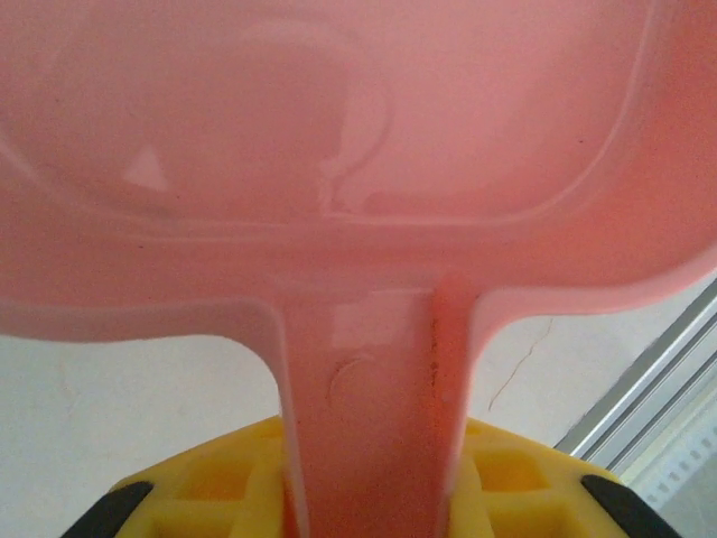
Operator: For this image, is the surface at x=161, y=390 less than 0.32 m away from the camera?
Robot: Yes.
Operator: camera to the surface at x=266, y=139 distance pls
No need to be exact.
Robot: Around 0.08 m.
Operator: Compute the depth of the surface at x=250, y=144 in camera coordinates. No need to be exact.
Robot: Around 0.08 m.
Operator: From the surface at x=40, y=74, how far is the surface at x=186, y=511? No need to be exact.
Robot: Around 0.07 m.
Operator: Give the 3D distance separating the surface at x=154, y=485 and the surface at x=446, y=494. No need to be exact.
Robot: Around 0.04 m.
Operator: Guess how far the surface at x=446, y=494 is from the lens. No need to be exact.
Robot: Around 0.07 m.
